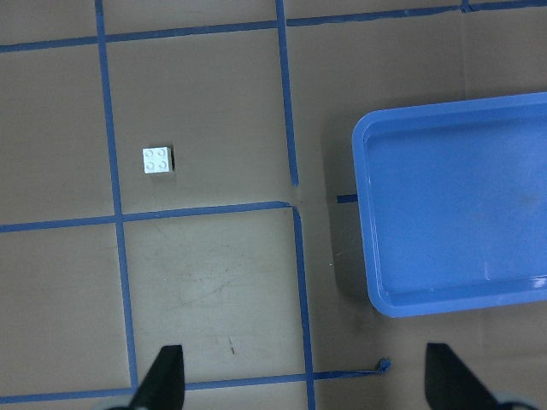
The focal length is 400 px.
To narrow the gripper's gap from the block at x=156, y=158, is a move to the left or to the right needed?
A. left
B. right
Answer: A
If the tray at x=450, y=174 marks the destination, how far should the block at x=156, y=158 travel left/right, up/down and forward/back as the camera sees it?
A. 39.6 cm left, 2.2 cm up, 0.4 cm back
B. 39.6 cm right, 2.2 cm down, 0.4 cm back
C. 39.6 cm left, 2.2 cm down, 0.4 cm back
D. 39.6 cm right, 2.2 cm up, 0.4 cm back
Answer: B
